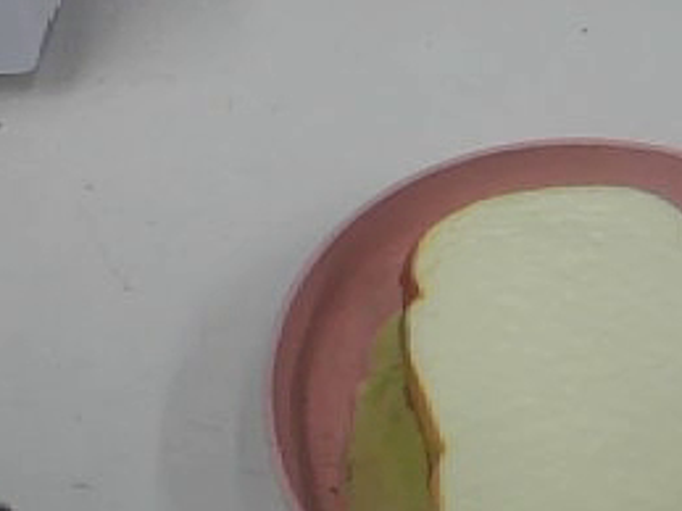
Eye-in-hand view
### Report the depth value at the small white-bread sandwich at (606, 388). Answer in centimetres. No need to be exact. Number only.
37

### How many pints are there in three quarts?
There are six pints in three quarts.

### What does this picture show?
A slice of white bread lies over something flat and green on a round pink plate, which sits on a pale surface.

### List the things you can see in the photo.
A pink plate, a slice of white bread, something flat and green under it, a pale surface, and part of a whitish object in the top left corner.

### Taking point (17, 359) as the closer one, how much farther is point (512, 6)? Answer in centimetres. No need to be exact. Number only.
12

### What's the camera depth reading for point (638, 446)? Answer in centimetres. No need to be exact. Number only.
36

